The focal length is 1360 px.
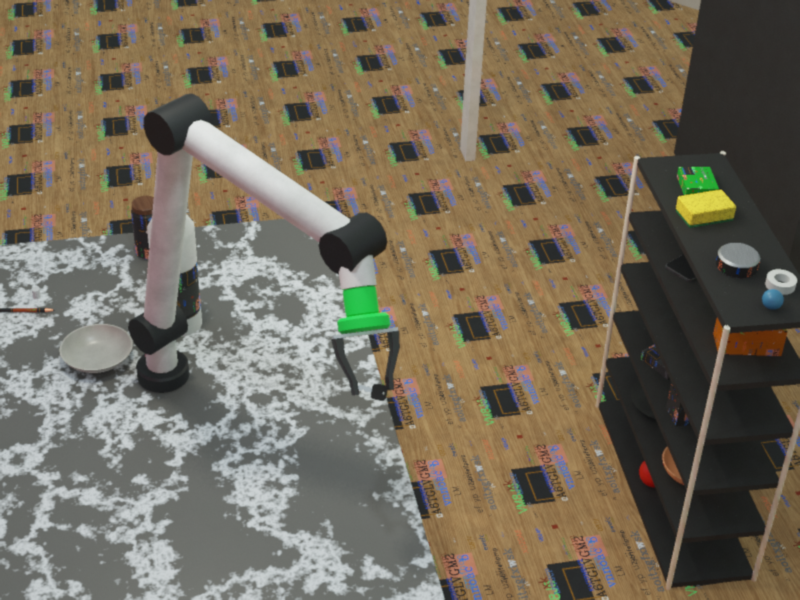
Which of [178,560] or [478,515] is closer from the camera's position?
[178,560]

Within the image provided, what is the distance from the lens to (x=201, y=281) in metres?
2.819

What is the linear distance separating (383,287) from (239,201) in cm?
63.1

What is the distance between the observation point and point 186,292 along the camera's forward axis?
8.587ft

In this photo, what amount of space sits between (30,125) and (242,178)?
2732mm

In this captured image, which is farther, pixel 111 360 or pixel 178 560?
pixel 111 360

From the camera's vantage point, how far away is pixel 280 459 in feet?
7.930

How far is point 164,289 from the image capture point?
94.26 inches

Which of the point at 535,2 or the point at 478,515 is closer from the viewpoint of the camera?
the point at 478,515

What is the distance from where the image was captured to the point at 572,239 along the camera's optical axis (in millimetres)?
4195

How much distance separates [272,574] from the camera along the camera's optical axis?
2.210 meters

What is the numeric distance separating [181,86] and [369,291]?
2.942 m

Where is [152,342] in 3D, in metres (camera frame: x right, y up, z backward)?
(-0.449, -0.077, -2.463)

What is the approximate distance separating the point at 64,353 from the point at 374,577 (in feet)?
2.600

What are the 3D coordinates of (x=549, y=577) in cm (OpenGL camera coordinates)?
(34.5, -64.0, -313.2)

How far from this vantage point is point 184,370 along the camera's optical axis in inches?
100.36

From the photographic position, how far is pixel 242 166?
2130mm
